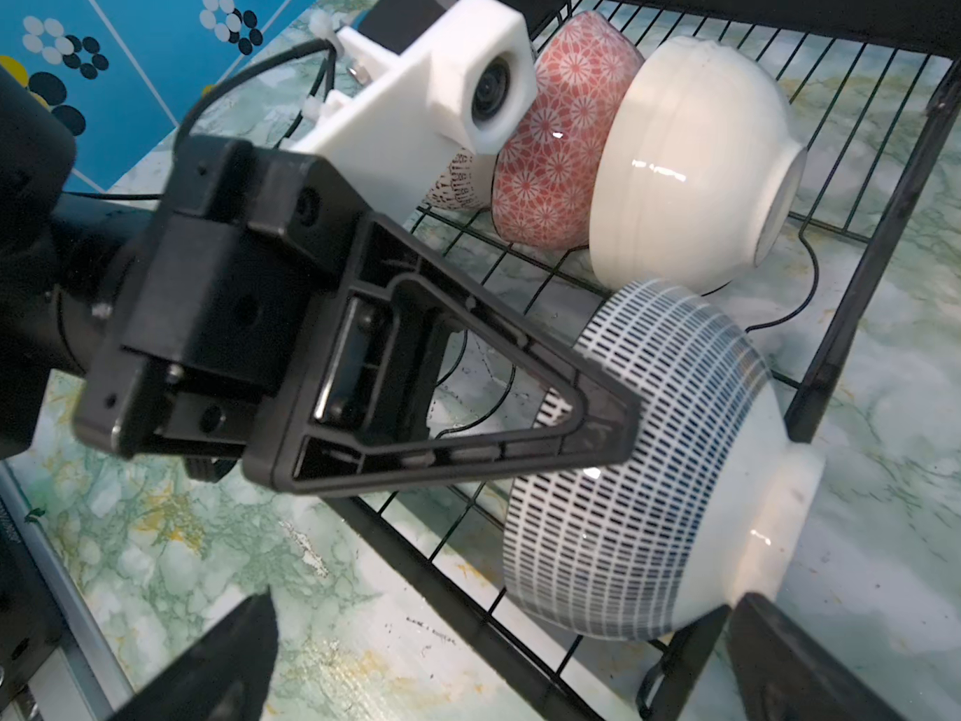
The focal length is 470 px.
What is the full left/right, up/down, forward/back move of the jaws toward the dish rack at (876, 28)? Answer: right: 0.243 m; up: 0.128 m; forward: 0.293 m
